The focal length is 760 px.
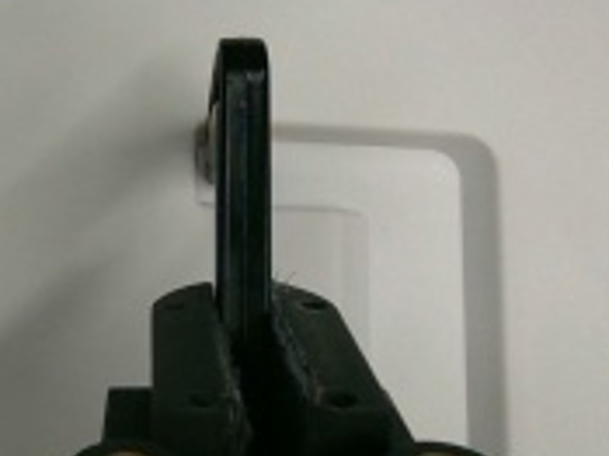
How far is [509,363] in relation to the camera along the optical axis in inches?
7.41

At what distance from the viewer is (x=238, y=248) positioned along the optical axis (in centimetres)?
10.9

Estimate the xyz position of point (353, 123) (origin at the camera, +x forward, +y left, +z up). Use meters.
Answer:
(0.189, -0.011, 0.025)

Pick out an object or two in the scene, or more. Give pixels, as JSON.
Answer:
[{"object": "thin handle", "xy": [241, 161]}]

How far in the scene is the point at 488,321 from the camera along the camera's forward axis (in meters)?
0.191

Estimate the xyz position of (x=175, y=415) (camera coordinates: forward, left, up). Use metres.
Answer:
(0.077, 0.014, -0.020)

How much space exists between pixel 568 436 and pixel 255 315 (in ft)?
0.365

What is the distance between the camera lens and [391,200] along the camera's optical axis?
0.638ft

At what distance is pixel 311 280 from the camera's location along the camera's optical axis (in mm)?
185

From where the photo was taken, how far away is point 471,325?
0.632ft

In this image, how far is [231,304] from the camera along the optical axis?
0.108 meters

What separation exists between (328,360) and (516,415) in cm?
11.1

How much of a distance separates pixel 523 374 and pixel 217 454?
0.127m

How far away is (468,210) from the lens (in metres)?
0.198

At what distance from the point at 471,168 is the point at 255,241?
10.2 cm

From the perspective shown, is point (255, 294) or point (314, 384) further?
point (255, 294)

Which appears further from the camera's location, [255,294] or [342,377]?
[255,294]
